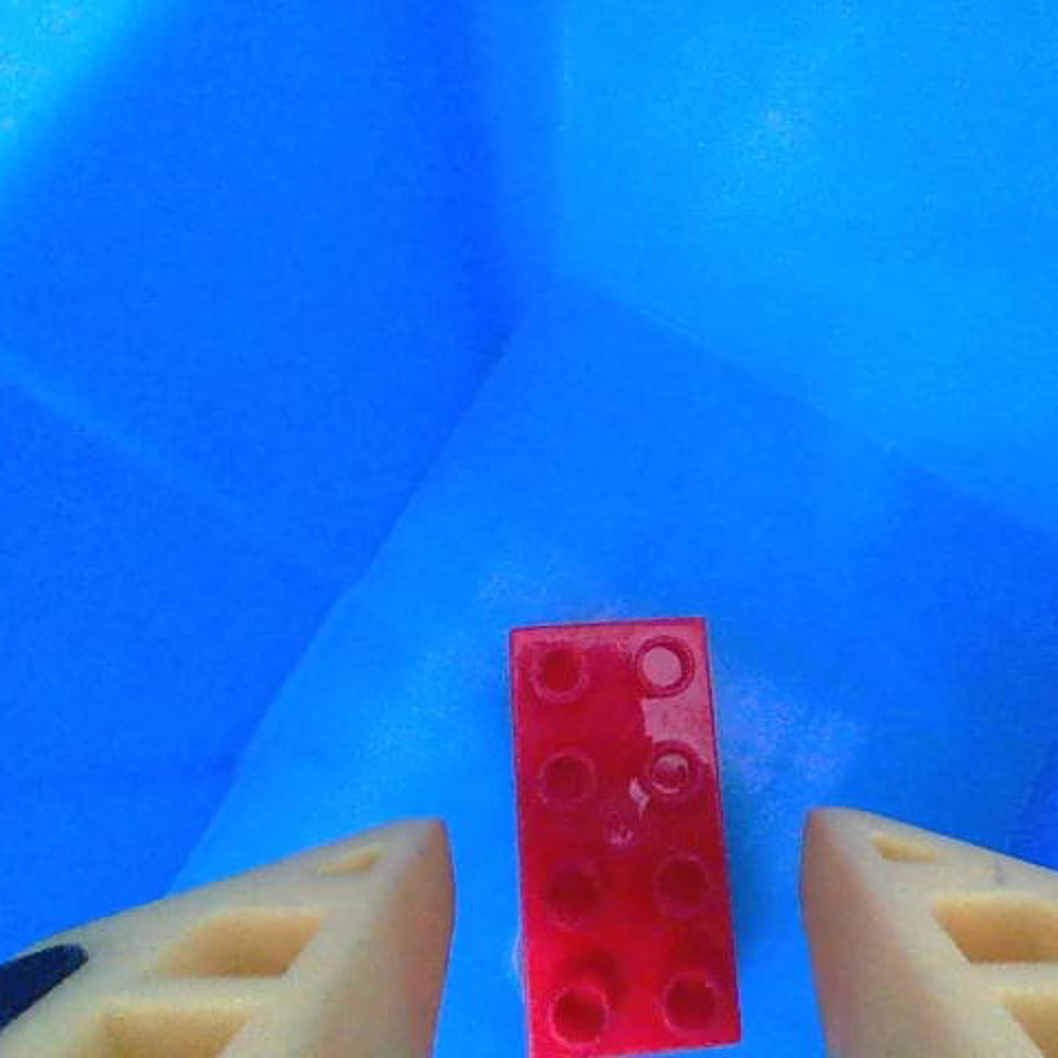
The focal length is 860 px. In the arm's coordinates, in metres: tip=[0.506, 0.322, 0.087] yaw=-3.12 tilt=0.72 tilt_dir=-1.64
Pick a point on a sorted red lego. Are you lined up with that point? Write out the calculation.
Sorted red lego: pixel (620, 827)
Spot straight below the gripper: (609, 834)
Error right in the image ~ 0.002 m
Error up in the image ~ 0.001 m
Image right, in the arm's axes = (cos(yaw), sin(yaw)) = (cos(-3.12), sin(-3.12)) = (-1.000, -0.022)
Image up, in the arm's axes = (-sin(yaw), cos(yaw)) = (0.022, -1.000)
Move = error right * image right + error up * image up = 0.002 * (-1.000, -0.022) + 0.001 * (0.022, -1.000) = (-0.002, -0.001) m
Target = tip + move = (0.506, 0.322) + (-0.002, -0.001) = (0.504, 0.321) m
Length of the move = sqrt((-0.002)**2 + (-0.001)**2) = 0.002 m
Lined up (within 0.02 m)? 0.002 < 0.02, so yes
